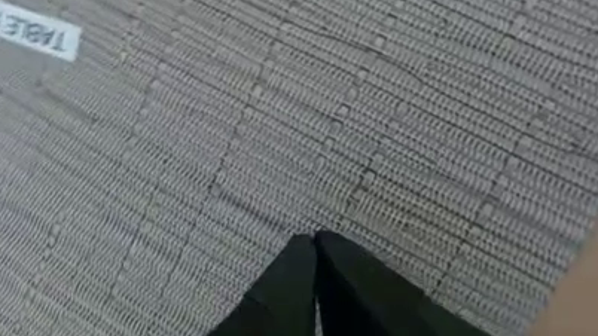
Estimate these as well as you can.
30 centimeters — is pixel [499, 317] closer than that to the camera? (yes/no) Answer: Yes.
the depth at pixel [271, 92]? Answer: It's about 11 centimeters away.
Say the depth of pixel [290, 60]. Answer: About 11 centimeters from the camera.
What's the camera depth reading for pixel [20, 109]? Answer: It's about 13 centimeters away.
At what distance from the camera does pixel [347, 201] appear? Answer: Around 11 centimeters.
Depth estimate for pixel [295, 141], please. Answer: I'd say 11 centimeters.
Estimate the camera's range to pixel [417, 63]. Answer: Estimated at 11 centimeters.
